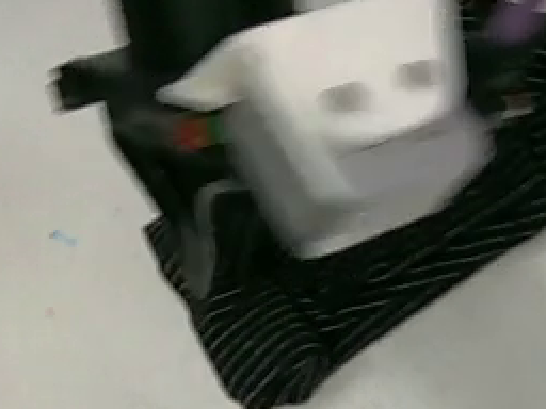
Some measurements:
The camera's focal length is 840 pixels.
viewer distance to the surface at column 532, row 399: 305 millimetres
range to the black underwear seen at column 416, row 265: 324 millimetres
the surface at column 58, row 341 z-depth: 389 millimetres
